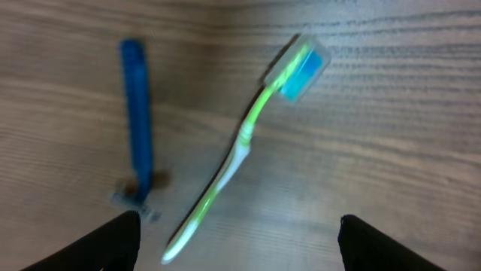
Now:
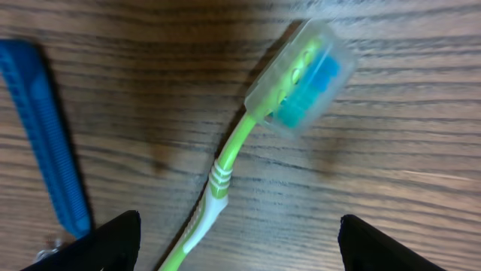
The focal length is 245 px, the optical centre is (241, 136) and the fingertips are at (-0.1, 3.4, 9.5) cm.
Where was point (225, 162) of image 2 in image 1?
[250, 120]
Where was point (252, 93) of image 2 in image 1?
[269, 75]
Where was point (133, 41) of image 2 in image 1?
[199, 44]
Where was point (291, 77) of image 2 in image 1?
[292, 64]
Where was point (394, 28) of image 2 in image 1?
[354, 41]
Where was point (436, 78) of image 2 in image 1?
[382, 72]
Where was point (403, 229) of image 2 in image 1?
[372, 184]
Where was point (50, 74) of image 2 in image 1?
[146, 63]
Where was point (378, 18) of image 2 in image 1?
[344, 34]
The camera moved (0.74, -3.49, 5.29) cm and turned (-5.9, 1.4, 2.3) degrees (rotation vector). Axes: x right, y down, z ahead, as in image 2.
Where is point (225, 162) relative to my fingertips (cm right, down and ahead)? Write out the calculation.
Same point in image 1: (250, 120)
Lens distortion: small
Corrected for the turn = (250, 120) rotated by (5.9, -1.4, -2.3) degrees = (243, 94)
Shift in y = 94 - 162 = -68 px
Pixels from centre = 94 - 136 = -42 px
Depth = (focal length * move down - pixels from centre * move ahead) / shift = (245 * (-3.49) - (-42) * 5.29) / (-68) = (-855.05 - (-222.18)) / (-68) = -632.87 / (-68) = 9.3 cm
Right of the camera = (x - centre x) * depth / focal length = (225 - 241) * 9.3 / 245 = -0.6 cm
Down from the camera = (y - centre y) * depth / focal length = (162 - 136) * 9.3 / 245 = 1.0 cm
From the fingertips = (right, down, depth) - fingertips = (-0.6, 1.0, 9.3) - (-0.1, 3.4, 9.5) = (-0.5, -2.4, -0.2) cm
Would the fingertips close on that exact spot? no
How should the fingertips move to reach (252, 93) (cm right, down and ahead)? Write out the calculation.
Same point in image 1: (269, 75)
Lens distortion: small
Corrected for the turn = (269, 75) rotated by (5.9, -1.4, -2.3) degrees = (261, 47)
Shift in y = 47 - 93 = -46 px
Pixels from centre = 47 - 136 = -89 px
Depth = (focal length * move down - pixels from centre * move ahead) / shift = (245 * (-3.49) - (-89) * 5.29) / (-46) = (-855.05 - (-470.81)) / (-46) = -384.24 / (-46) = 8.4 cm
Right of the camera = (x - centre x) * depth / focal length = (252 - 241) * 8.4 / 245 = 0.4 cm
Down from the camera = (y - centre y) * depth / focal length = (93 - 136) * 8.4 / 245 = -1.5 cm
From the fingertips = (right, down, depth) - fingertips = (0.4, -1.5, 8.4) - (-0.1, 3.4, 9.5) = (0.5, -4.9, -1.1) cm
Would the fingertips close on that exact spot? no
